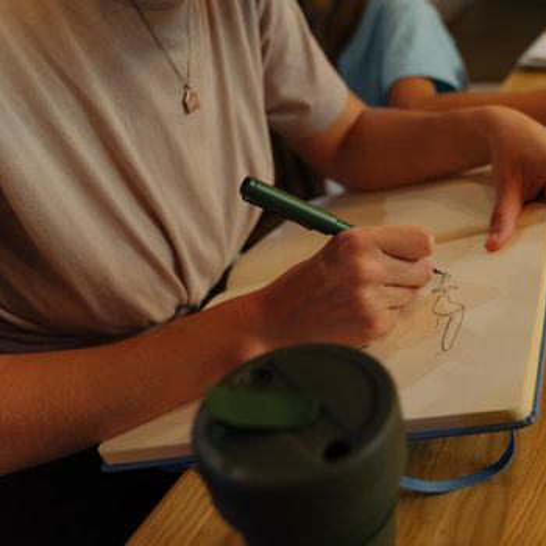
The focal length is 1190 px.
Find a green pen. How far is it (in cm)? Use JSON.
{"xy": [294, 208], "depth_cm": 59.9}
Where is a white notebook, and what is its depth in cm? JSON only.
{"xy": [432, 334], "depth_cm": 57.6}
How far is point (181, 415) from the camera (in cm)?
55.2
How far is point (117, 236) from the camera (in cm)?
64.8
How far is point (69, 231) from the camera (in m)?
0.618
